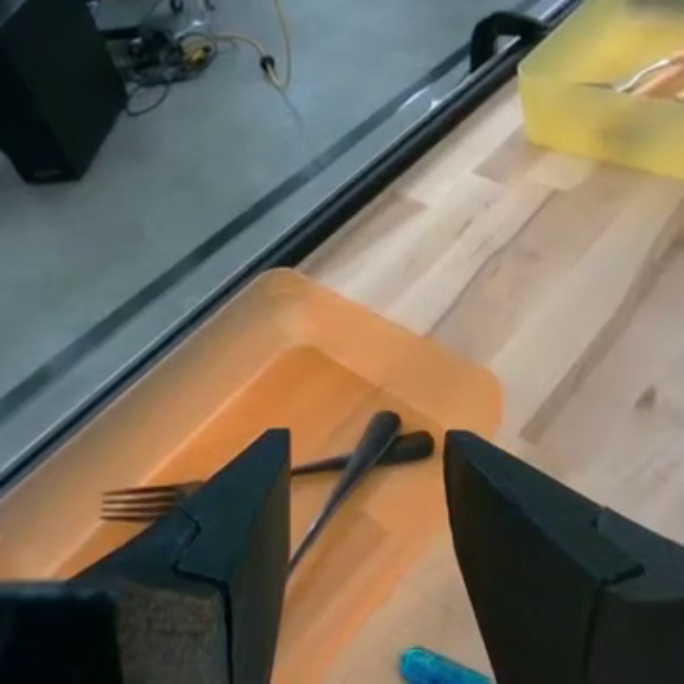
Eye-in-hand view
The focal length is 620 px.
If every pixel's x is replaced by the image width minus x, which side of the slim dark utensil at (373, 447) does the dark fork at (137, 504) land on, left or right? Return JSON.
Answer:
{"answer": "right"}
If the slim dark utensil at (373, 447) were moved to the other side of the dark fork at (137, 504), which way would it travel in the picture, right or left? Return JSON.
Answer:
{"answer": "left"}
